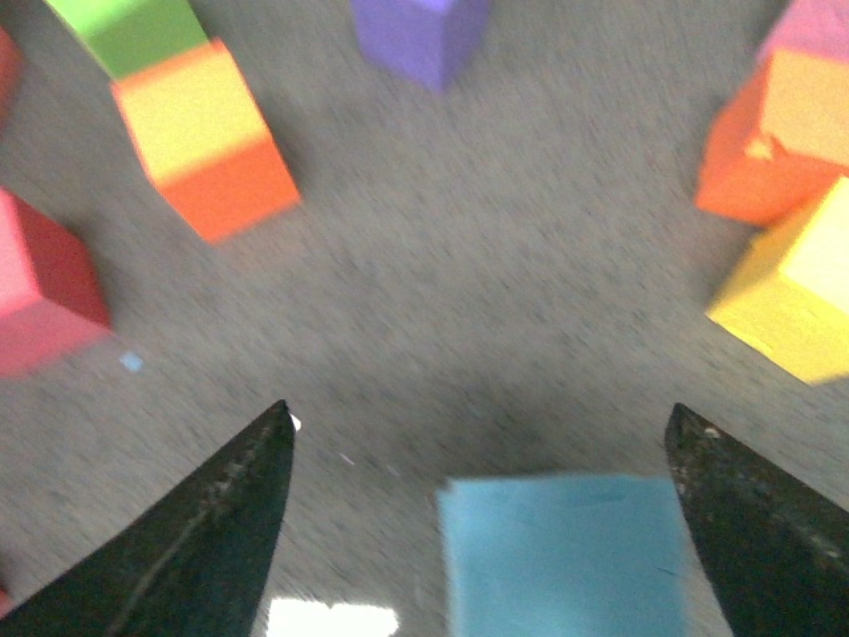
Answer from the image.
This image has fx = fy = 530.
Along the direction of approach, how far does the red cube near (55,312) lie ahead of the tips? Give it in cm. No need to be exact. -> 13 cm.
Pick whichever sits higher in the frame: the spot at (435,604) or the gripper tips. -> The gripper tips.
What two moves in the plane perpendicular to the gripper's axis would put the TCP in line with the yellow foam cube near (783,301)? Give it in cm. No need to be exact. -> 15 cm to the right / 4 cm down.
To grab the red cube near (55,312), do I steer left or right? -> Left.
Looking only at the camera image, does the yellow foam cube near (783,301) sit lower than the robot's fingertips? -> No.
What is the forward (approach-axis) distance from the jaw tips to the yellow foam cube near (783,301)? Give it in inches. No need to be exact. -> 5 in.
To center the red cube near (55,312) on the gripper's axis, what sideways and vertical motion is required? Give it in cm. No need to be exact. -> 18 cm to the left / 5 cm down.
